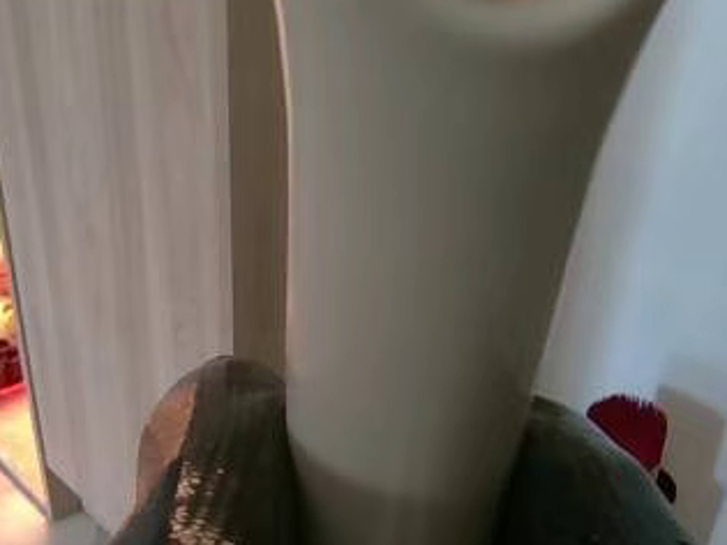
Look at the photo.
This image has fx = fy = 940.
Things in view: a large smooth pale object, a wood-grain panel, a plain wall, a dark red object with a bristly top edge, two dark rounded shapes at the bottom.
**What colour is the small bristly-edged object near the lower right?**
Dark red

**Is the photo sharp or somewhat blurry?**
Somewhat blurry

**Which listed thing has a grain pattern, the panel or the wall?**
Panel

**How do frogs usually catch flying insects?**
They usually flick out a sticky tongue to grab them.

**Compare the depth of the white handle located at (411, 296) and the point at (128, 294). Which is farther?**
Probably the point at (128, 294).

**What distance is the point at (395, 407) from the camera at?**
Somewhere near 7.3 cm.

